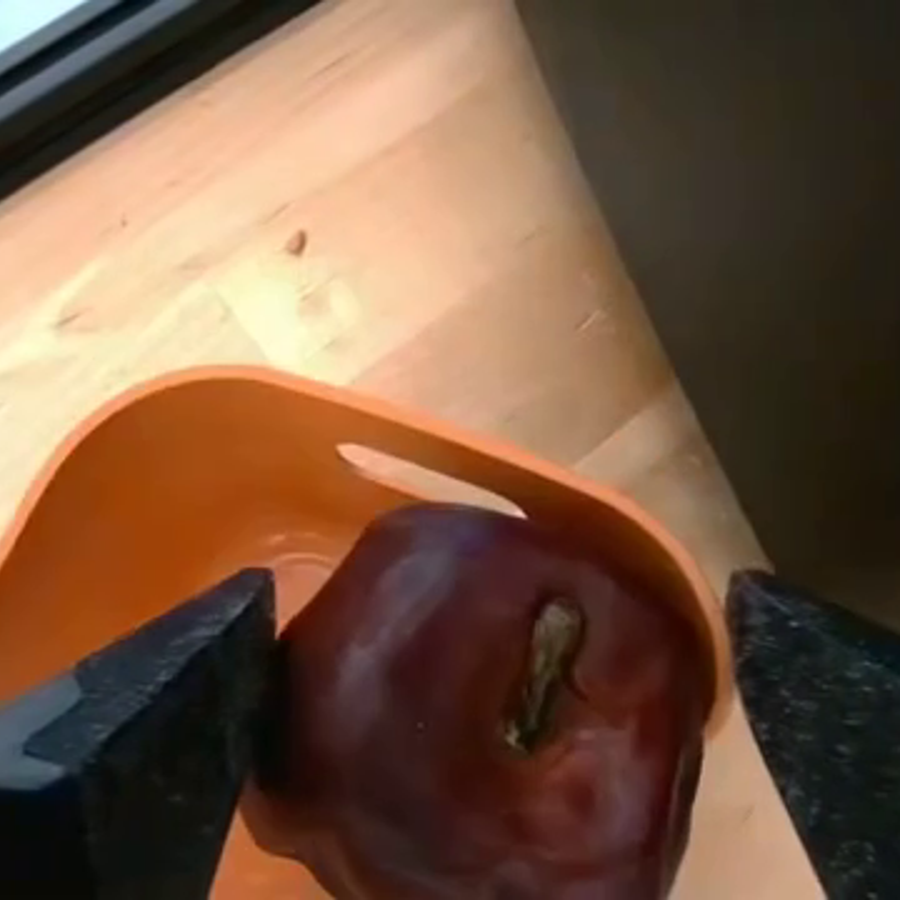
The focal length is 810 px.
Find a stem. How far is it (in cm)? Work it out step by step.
Pixel: (551, 661)
Edge pixels: (515, 751), (568, 603)
Size in pixels = sqrt((568 - 515)^2 + (751 - 603)^2) = 157 px
True size ≈ 1.8 cm
Distance = focal length * true size / size in pixels = 810 * 1.8 / 157 = 9.3 cm
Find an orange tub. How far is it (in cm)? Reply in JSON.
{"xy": [138, 538], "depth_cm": 14.5}
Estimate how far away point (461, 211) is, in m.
0.203
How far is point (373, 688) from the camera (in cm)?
9.2
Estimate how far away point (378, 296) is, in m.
0.196
